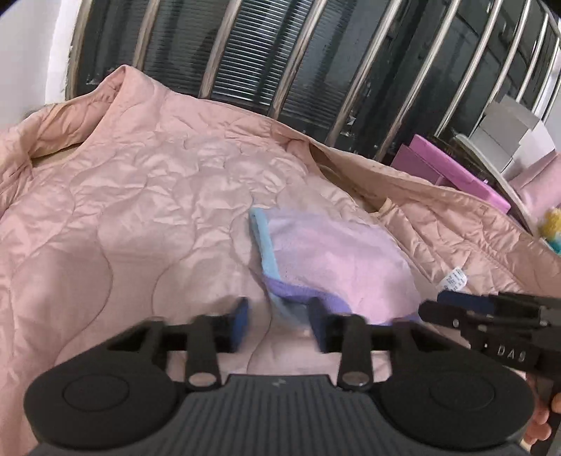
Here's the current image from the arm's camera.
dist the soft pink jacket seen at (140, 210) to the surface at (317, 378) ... 20.9 cm
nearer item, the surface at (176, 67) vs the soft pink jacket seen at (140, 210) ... the soft pink jacket seen at (140, 210)
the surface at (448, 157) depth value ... 43.6 cm
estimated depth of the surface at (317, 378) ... 6.1 cm
